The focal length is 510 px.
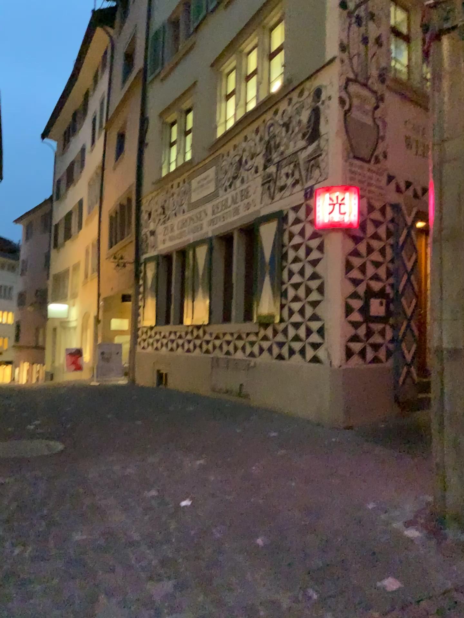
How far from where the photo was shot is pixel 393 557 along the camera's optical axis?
2.81 meters

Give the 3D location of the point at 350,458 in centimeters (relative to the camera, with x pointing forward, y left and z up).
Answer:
(451, -105, -138)

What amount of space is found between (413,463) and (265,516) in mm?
1667

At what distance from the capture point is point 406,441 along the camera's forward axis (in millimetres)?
4945

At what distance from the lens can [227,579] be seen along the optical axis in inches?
101

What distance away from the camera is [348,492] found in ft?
12.3

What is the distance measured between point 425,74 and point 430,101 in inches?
7.5

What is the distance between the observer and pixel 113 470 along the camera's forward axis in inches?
163

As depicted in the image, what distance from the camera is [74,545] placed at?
9.28ft

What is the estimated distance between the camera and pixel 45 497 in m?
3.51

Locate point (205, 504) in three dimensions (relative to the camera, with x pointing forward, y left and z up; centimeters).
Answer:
(350, 18, -139)

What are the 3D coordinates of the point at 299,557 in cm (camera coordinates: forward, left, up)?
(280, -38, -140)

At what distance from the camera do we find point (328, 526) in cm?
318

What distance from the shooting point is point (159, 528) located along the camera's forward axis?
10.2ft
